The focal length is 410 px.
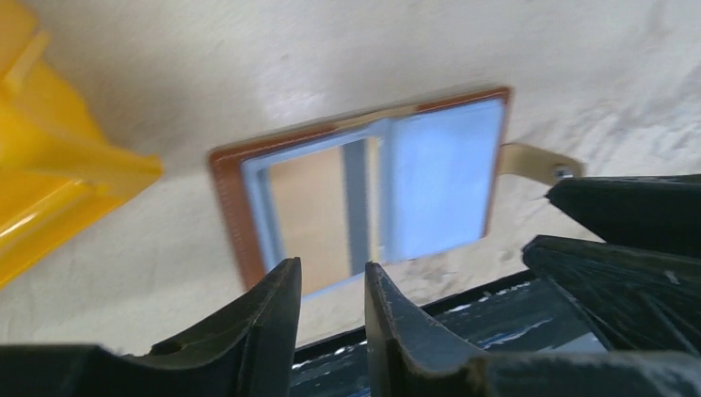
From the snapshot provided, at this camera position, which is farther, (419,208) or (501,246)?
(501,246)

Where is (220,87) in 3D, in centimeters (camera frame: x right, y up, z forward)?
(-5.1, 4.3, 16.0)

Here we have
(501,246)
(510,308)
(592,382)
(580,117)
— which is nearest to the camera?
(592,382)

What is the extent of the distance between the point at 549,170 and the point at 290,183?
15.5cm

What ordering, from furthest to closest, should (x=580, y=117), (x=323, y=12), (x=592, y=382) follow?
1. (x=580, y=117)
2. (x=323, y=12)
3. (x=592, y=382)

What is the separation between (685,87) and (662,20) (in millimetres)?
79

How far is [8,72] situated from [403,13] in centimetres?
14.2

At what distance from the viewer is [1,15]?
0.104 m

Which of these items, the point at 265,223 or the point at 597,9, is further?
the point at 597,9

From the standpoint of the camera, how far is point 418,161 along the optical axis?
0.692ft

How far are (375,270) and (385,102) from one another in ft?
0.314

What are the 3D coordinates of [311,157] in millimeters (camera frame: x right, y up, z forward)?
(-18, 19, 189)

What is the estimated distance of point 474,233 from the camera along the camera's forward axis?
260 millimetres

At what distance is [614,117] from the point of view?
0.915 ft

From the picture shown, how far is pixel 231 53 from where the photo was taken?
15.5 cm

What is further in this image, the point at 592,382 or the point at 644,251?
the point at 644,251

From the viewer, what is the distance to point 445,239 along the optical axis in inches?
9.93

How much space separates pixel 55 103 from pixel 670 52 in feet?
1.129

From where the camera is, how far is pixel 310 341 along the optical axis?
0.874 ft

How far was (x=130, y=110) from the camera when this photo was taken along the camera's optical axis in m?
0.150

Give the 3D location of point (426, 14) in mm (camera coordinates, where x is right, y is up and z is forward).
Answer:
(34, 82, 180)

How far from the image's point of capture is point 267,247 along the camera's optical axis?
20.7 cm

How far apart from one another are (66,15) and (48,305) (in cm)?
12.3
